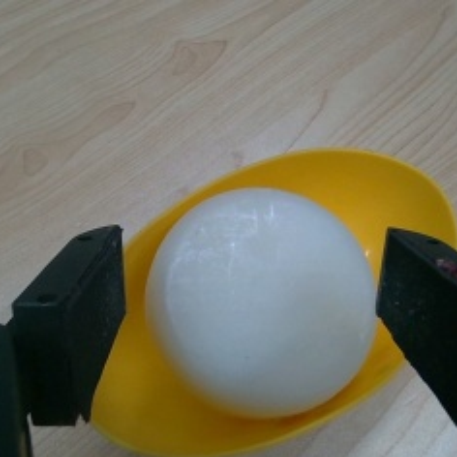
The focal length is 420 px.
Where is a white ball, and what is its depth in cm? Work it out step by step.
Location: (260, 293)
Edge pixels: (181, 219), (345, 383)
Apparent size = sqrt((345 - 181)**2 + (383 - 219)**2) = 232 px
Actual size ~ 6.2 cm
Distance = focal length * actual size / apparent size = 420 * 6.2 / 232 = 11.2 cm
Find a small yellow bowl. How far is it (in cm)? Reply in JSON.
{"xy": [150, 415], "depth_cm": 11.4}
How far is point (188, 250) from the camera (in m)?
0.115
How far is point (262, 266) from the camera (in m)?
0.113
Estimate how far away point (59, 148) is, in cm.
20.3
